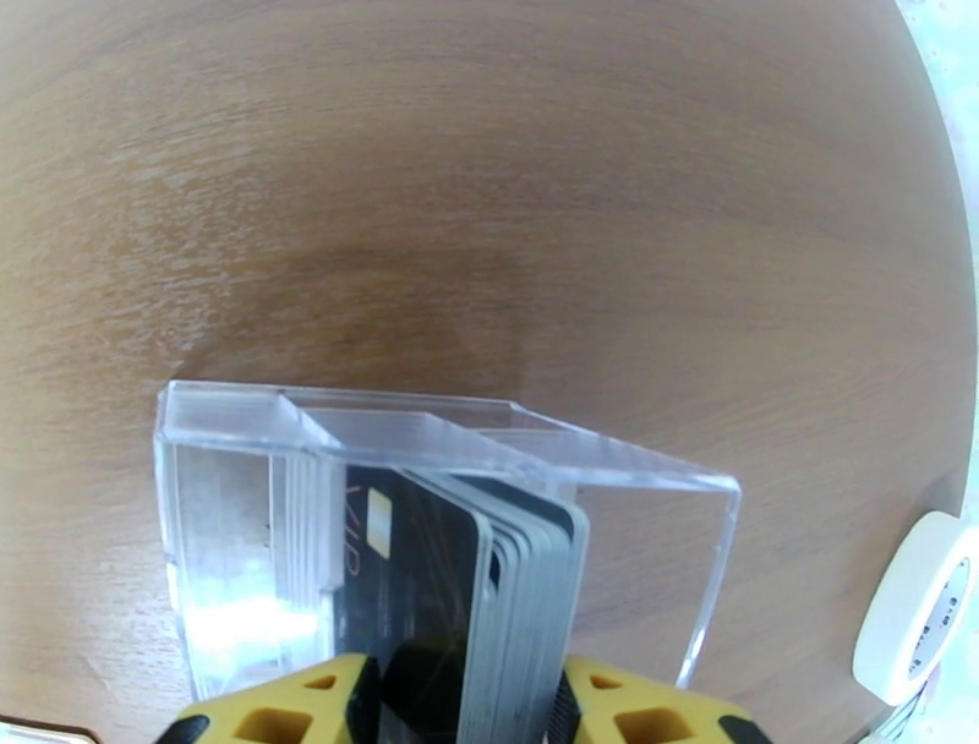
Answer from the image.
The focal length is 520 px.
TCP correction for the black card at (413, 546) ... 1.3 centimeters left; 2.6 centimeters up.
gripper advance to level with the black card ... 0.6 centimeters.
